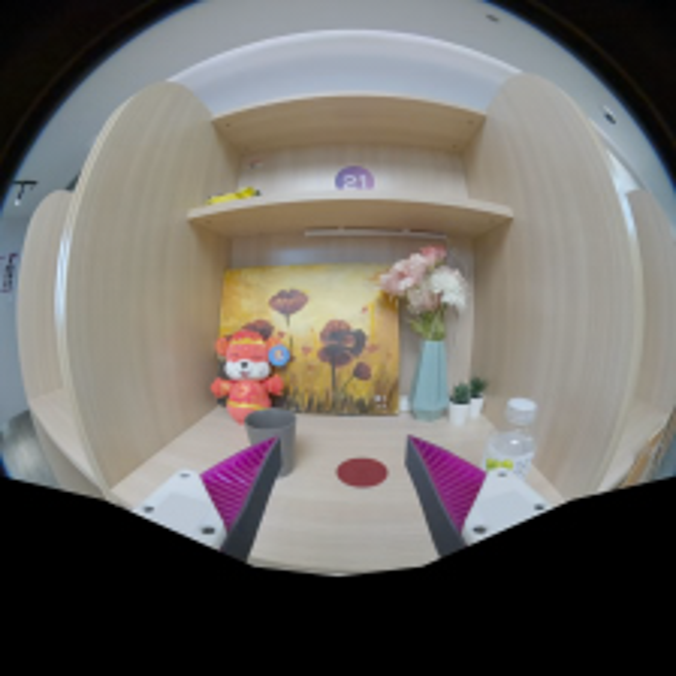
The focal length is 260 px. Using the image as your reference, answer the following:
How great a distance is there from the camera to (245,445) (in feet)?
1.640

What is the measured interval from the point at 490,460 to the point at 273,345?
53.6 cm

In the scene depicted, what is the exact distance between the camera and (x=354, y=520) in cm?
29.8

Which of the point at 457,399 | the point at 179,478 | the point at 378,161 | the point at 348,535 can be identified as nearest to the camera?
the point at 179,478

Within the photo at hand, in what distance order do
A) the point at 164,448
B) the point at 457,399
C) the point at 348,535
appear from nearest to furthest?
1. the point at 348,535
2. the point at 164,448
3. the point at 457,399

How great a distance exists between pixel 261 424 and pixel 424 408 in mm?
378

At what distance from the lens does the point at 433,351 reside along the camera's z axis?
1.937ft

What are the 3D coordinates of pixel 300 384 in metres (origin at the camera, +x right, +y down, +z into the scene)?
(-0.100, 0.124, 0.675)

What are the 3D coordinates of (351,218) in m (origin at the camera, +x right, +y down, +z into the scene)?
(0.032, -0.294, 0.612)

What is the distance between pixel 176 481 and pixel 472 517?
117mm

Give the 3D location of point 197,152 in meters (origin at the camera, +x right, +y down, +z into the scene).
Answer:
(-0.355, -0.465, 0.463)

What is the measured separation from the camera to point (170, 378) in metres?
0.485

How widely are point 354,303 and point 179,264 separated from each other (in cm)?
44.7

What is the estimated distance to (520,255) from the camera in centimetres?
44.0

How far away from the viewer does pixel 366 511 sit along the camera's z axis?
12.45 inches

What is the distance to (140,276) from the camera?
37.7 centimetres

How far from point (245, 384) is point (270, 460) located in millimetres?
505

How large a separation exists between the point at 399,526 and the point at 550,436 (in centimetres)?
30.4

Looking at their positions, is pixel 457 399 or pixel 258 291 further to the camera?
pixel 258 291

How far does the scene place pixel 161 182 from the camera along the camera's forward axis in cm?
37.4

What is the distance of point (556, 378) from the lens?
1.084ft

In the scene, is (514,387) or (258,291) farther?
(258,291)
